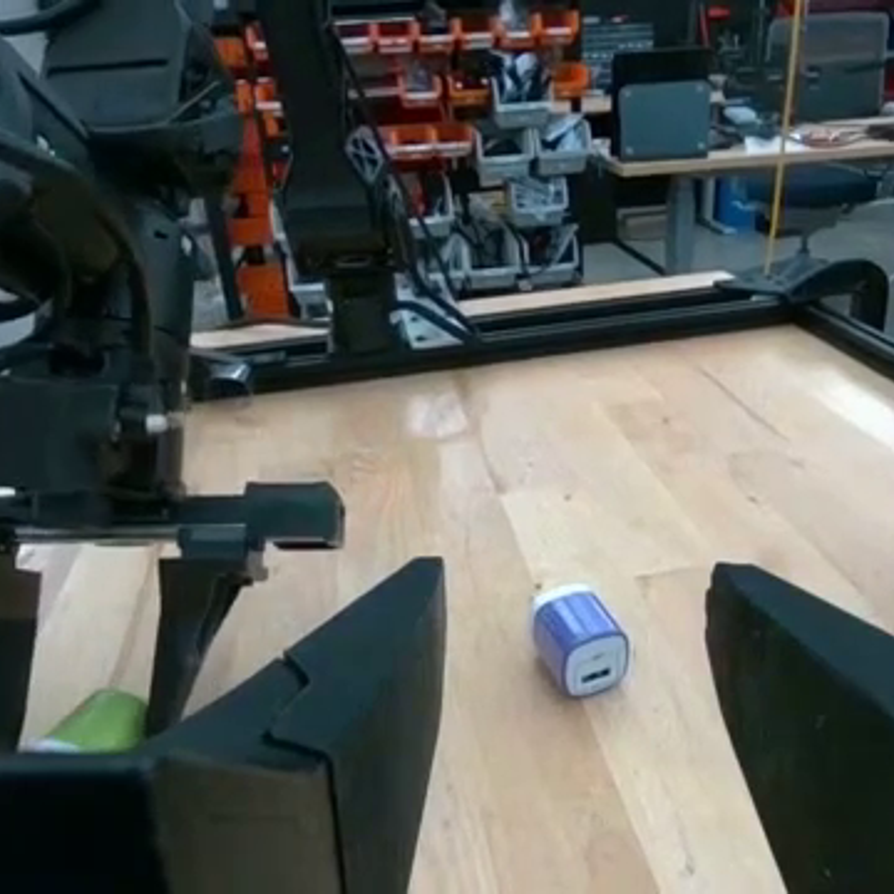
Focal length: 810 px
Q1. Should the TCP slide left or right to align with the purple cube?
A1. right

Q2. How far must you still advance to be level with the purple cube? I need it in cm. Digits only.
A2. 16.6

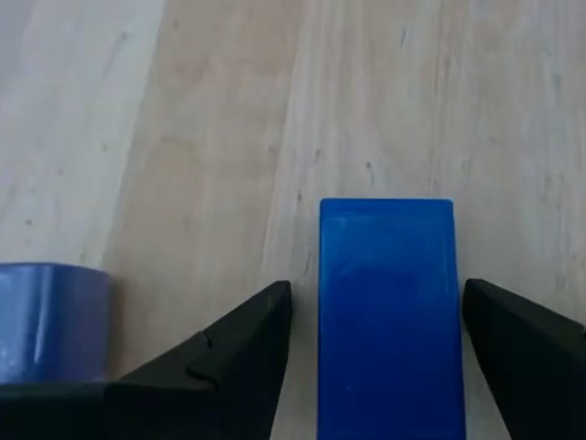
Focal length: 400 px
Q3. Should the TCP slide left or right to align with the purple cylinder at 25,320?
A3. left

